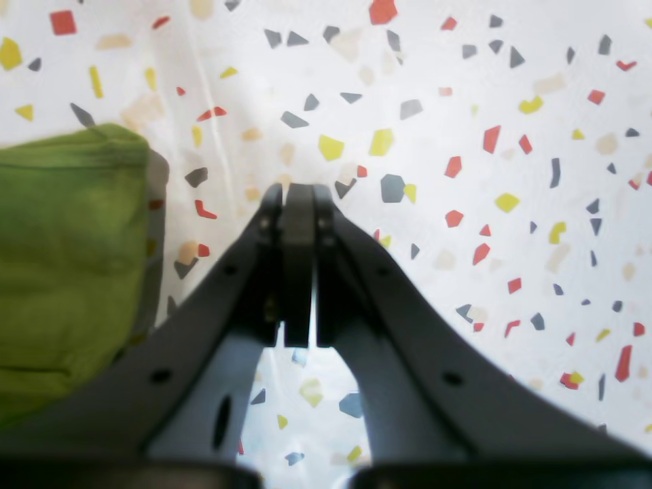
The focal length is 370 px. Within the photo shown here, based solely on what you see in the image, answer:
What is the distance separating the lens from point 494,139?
7.57 inches

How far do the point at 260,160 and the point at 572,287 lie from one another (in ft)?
0.59

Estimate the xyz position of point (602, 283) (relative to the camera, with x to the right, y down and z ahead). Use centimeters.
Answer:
(15.3, 2.2, 21.4)

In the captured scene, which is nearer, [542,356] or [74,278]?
[74,278]

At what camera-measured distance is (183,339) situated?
0.212ft

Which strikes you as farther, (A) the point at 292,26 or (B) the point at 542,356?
(B) the point at 542,356

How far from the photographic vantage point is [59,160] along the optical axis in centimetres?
14.0

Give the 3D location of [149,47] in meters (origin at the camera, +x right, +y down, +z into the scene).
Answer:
(-0.077, -0.086, 0.157)

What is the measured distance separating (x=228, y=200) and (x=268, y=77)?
5.9 cm

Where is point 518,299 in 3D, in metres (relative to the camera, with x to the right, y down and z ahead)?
(0.103, 0.029, 0.205)

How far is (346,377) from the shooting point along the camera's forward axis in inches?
7.52

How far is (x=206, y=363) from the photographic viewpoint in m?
0.06

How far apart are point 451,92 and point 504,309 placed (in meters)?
0.12

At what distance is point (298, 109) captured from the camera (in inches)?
6.80

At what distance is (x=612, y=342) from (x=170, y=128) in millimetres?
263

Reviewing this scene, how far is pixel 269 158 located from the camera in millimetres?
173

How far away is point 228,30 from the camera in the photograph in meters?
0.16

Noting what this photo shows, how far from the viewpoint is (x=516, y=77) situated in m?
0.19

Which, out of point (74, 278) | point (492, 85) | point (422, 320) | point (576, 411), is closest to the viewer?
point (422, 320)

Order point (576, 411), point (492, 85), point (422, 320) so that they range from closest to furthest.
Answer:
point (422, 320) → point (492, 85) → point (576, 411)

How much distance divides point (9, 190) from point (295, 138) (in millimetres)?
118

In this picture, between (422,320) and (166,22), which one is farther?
(166,22)

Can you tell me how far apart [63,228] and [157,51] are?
85mm
